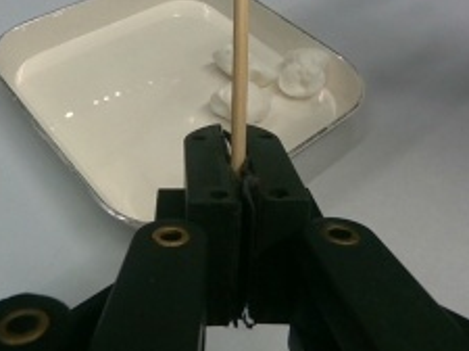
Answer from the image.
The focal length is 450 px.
For the tray seen at (103, 65) to get to the thin wooden skewer seen at (238, 145), it must be dragged across the image to the right.
Which way the tray seen at (103, 65) moves to reach the marshmallow seen at (301, 80), left or right in the image: right.
In image terms, the vertical direction the marshmallow seen at (301, 80) must move to reach the thin wooden skewer seen at (238, 145) is down.
Relative to the thin wooden skewer seen at (238, 145), the marshmallow seen at (301, 80) in camera depth is farther.
The way the tray seen at (103, 65) must go, vertically in the frame, to land at the thin wooden skewer seen at (238, 145) is down.
